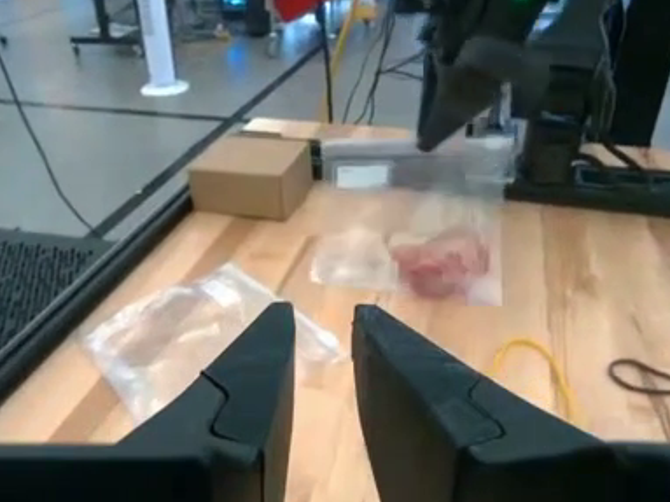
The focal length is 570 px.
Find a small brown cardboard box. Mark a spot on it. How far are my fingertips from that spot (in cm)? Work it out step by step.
Where the fingertips would meet: at (326, 333), depth ~ 11.0 cm
Small brown cardboard box: at (252, 174), depth ~ 58.7 cm
Forward = object depth - fingertip depth = 58.7 - 11.0 = 47.7 cm
Right of the fingertips ~ -3.2 cm
Down from the fingertips ~ -8.2 cm
Straight-line distance = sqrt(forward**2 + right**2 + down**2) = sqrt(47.7**2 + (-3.2)**2 + (-8.2)**2) = 48.5 cm
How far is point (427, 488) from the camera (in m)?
0.069
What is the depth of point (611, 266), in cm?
50.0
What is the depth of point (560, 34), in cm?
51.6
